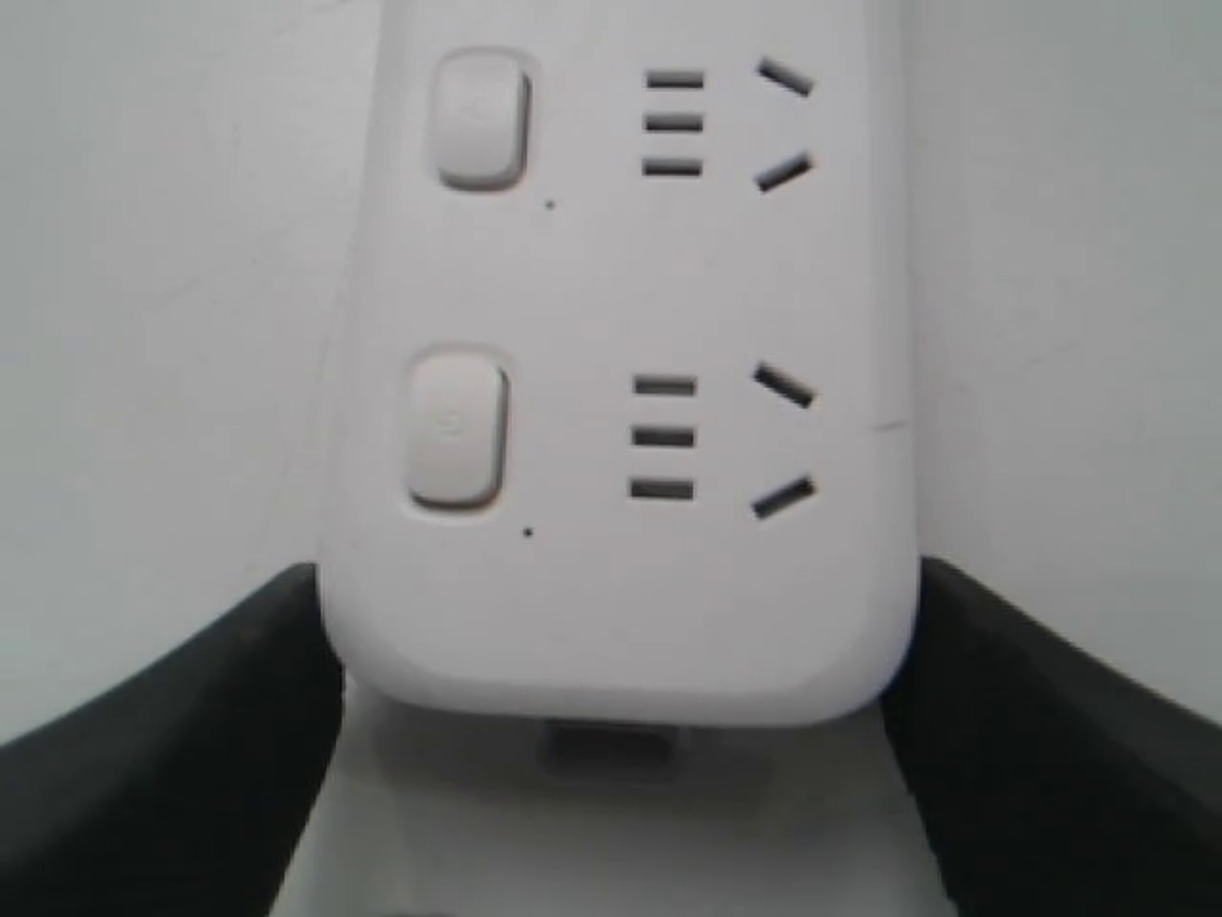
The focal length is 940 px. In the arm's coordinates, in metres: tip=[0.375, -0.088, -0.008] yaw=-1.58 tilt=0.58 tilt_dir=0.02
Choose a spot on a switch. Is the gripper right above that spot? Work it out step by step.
Switch: pixel (482, 86)
Spot straight below the gripper: (620, 666)
Error right in the picture ≈ -0.017 m
Error up in the picture ≈ 0.067 m
Picture right, in the arm's axes = (cos(yaw), sin(yaw)) = (cos(-1.58), sin(-1.58)) = (-0.009, -1.000)
Picture up, in the arm's axes = (-sin(yaw), cos(yaw)) = (1.000, -0.009)
Move = error right · picture right + error up · picture up = -0.017 · (-0.009, -1.000) + 0.067 · (1.000, -0.009) = (0.067, 0.016) m
Goal = tip + move = (0.375, -0.088) + (0.067, 0.016) = (0.442, -0.072) m
Distance to move = √(0.067² + 0.016²) = 0.069 m
Lined up (within 0.02 m)? 0.069 ≥ 0.02, so no
